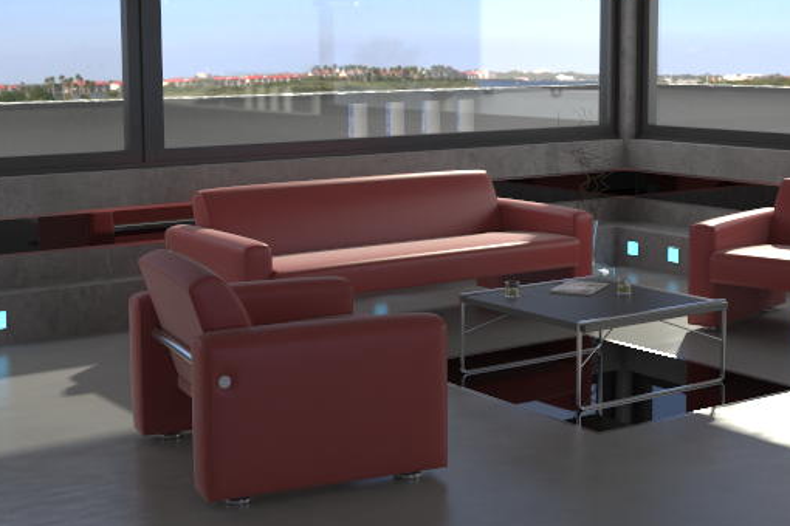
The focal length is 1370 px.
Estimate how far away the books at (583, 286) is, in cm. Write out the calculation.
Opposite edges: (555, 285), (603, 289)
Real span ≈ 26.7 cm
Span in pixels = √((603 − 555)² + (289 − 285)²) = 48 px
Depth = focal length × real span / span in pixels = 1370 × 26.7 / 48 = 762.1 cm
